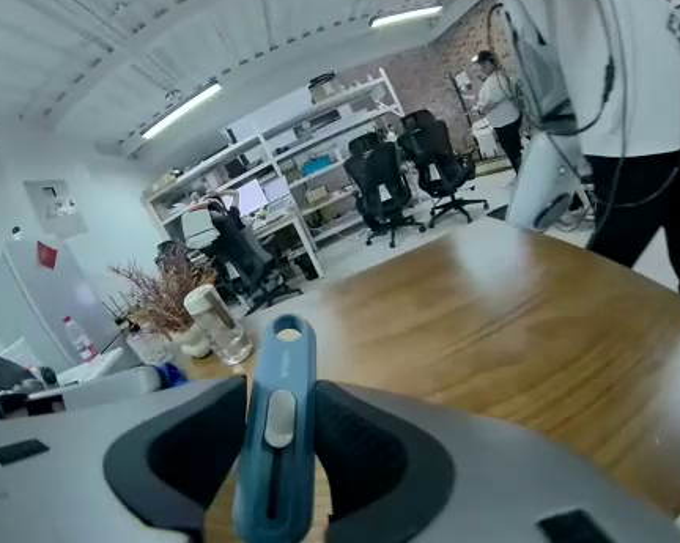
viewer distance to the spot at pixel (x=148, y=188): 2.58 m
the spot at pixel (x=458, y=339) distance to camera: 0.30 m
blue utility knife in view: Yes
